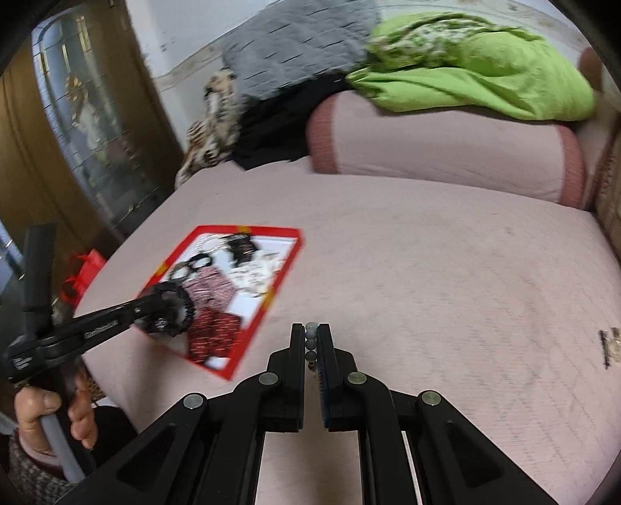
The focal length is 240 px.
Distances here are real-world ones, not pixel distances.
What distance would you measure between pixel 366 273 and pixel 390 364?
0.468 feet

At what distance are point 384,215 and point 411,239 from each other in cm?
8.0

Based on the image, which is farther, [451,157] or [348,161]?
[348,161]

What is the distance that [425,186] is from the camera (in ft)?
1.610

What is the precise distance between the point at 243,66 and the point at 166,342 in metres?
0.830

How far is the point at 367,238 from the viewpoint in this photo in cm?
39.9

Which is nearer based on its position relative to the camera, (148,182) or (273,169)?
(273,169)

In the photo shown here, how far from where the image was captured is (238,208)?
586 millimetres

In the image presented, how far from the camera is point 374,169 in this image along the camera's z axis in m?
0.584

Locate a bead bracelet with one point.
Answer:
(311, 340)

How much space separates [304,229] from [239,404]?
406 mm

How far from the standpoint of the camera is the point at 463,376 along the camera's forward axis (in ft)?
0.663

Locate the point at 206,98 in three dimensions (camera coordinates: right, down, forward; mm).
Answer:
(-428, -650, 790)

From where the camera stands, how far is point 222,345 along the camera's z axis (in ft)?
0.875

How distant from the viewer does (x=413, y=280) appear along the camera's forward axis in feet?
1.044

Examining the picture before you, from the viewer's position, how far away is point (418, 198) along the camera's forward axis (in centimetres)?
45.6

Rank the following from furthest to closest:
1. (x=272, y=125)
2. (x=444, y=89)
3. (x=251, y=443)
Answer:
(x=272, y=125) → (x=444, y=89) → (x=251, y=443)

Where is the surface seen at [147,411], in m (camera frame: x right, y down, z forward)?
(-0.235, 0.223, 0.229)
